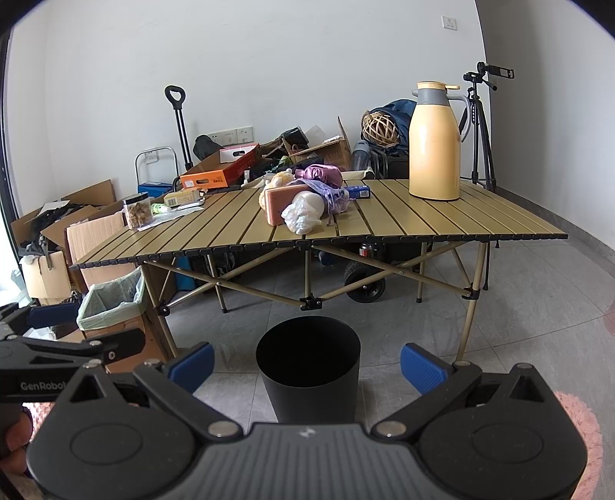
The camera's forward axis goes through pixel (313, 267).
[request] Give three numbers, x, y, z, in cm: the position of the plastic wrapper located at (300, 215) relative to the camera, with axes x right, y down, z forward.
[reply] (-1.6, -10.8, 49.4)
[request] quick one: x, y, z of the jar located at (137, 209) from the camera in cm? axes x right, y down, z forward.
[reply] (-50.1, -20.0, 71.0)
